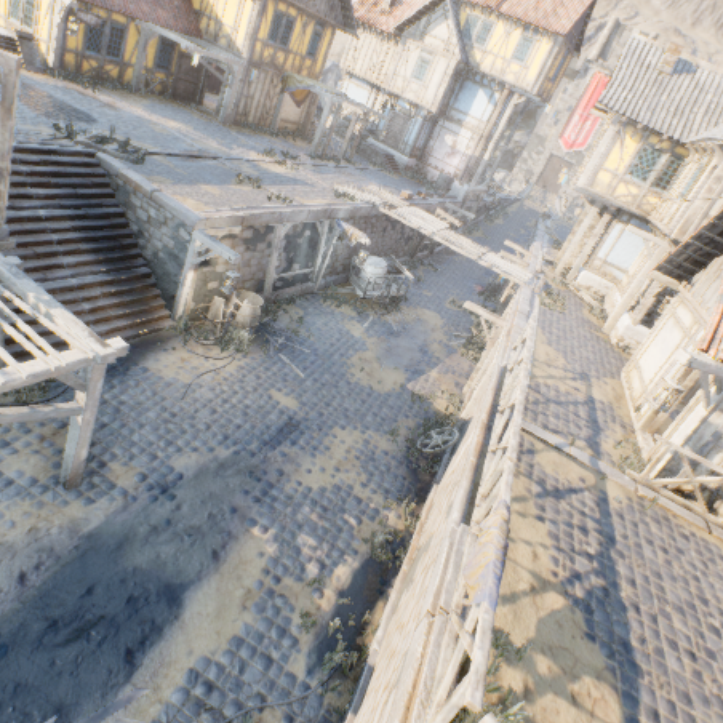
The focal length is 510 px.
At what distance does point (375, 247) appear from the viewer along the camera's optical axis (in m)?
23.1

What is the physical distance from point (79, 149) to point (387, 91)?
789 inches

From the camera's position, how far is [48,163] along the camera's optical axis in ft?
42.7

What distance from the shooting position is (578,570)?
25.4 feet

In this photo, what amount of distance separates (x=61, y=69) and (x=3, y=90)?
14398mm

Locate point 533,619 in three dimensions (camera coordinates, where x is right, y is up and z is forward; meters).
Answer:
(2.16, -3.18, 6.71)

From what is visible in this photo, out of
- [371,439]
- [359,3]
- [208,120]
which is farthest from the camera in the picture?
[359,3]

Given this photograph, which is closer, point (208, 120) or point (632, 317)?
point (632, 317)

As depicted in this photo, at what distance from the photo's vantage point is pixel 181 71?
2278 cm

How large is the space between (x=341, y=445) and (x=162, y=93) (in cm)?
1977

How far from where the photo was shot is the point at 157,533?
951 cm

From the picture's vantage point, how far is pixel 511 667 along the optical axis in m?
6.06

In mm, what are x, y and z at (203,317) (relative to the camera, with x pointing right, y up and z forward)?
(-4237, 1262, 13933)

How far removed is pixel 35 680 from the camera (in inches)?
286

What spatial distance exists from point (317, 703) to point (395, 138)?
29.2 metres

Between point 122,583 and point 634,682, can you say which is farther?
point 122,583

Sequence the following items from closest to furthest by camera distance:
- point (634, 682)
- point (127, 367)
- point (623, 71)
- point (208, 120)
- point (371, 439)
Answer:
point (634, 682) < point (127, 367) < point (371, 439) < point (623, 71) < point (208, 120)

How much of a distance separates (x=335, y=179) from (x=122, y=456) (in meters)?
15.9

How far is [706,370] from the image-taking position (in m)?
8.88

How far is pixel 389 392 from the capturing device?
1603 centimetres

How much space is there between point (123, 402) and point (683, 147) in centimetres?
2084

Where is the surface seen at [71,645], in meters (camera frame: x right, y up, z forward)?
(-4.01, -3.88, 7.72)

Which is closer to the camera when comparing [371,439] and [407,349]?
[371,439]
